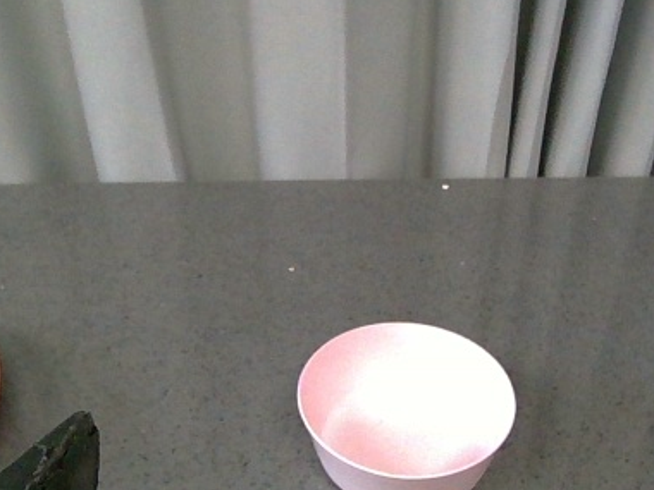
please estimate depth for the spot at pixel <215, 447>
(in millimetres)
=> Depth: 407 mm.
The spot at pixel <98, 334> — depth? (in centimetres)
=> It's 50.9 cm away.
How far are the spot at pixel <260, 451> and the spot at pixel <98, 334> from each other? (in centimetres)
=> approx 17.7 cm
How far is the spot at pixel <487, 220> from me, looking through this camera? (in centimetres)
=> Around 66.4 cm.
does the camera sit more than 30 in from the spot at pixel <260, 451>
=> no
